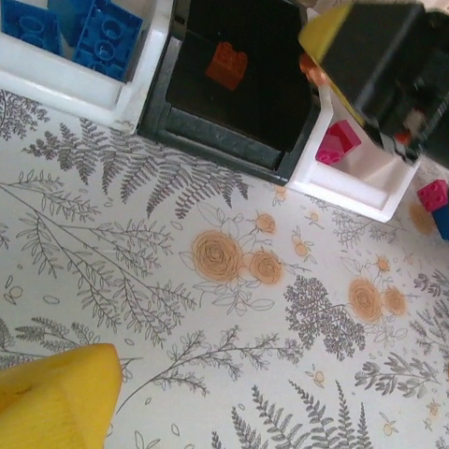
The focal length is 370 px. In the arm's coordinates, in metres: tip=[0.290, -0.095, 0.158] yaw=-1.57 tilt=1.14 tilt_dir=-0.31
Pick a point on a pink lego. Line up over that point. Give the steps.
Pink lego: at (338, 142)
Going straight down, the gripper lands at: (134, 416)
Offset right in the picture ≈ 0.132 m
Offset up in the picture ≈ 0.242 m
Picture right, in the arm's axes = (cos(yaw), sin(yaw)) = (cos(-1.57), sin(-1.57)) = (0.001, -1.000)
Picture up, in the arm's axes = (-sin(yaw), cos(yaw)) = (1.000, 0.001)
Move = offset right · picture right + offset up · picture up = 0.132 · (0.001, -1.000) + 0.242 · (1.000, 0.001) = (0.242, -0.132) m
Goal = tip + move = (0.290, -0.095) + (0.242, -0.132) = (0.532, -0.227) m
Length of the move = √(0.242² + (-0.132)²) = 0.276 m
Lined up before the move (within 0.02 m)? 0.276 ≥ 0.02, so no
